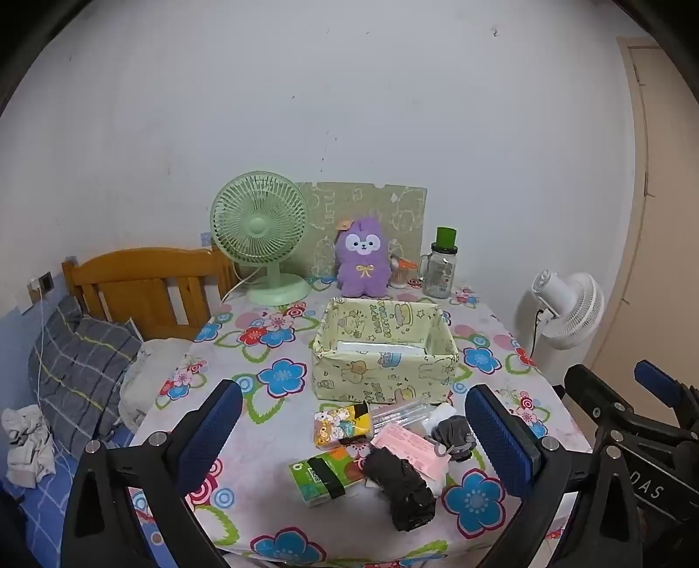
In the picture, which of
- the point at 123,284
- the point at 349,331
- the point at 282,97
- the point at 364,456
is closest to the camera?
the point at 364,456

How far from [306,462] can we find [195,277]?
28.08 inches

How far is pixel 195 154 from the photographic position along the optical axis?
0.605 m

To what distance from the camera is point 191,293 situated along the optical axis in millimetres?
779

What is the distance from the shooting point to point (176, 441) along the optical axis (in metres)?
0.062

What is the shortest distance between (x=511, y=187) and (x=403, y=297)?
51.7 cm

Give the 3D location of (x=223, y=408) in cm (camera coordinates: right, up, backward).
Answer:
(-5.0, -4.0, -9.0)

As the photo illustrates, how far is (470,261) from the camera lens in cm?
80.8

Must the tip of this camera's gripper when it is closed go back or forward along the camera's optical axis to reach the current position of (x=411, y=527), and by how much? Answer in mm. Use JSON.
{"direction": "forward", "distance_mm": 69}

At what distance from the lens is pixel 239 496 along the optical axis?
0.234 m

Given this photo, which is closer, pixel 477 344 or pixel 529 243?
pixel 477 344

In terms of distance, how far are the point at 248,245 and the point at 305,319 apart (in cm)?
20.4

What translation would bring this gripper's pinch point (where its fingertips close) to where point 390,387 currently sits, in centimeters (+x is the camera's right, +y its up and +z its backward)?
(5.3, -7.9, -22.7)

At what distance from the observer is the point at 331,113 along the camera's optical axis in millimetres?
591

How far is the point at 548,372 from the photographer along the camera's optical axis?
1115 mm

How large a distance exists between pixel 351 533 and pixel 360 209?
72.7 centimetres

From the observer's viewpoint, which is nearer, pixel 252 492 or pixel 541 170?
pixel 252 492

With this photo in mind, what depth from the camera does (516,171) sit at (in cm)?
66.6

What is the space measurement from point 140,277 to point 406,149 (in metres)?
0.970

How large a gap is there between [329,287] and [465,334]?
385mm

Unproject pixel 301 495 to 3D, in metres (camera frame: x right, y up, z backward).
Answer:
(-0.058, -0.217, -0.248)

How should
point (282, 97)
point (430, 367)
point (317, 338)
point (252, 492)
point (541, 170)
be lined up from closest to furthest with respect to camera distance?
1. point (252, 492)
2. point (430, 367)
3. point (317, 338)
4. point (282, 97)
5. point (541, 170)

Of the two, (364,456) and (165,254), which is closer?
(364,456)

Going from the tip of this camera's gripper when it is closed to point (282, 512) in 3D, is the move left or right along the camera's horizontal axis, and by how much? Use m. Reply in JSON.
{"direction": "left", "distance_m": 0.076}

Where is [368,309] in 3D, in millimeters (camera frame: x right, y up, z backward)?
(27, -8, -468)

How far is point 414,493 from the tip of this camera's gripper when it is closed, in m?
0.189

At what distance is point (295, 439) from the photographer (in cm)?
32.1
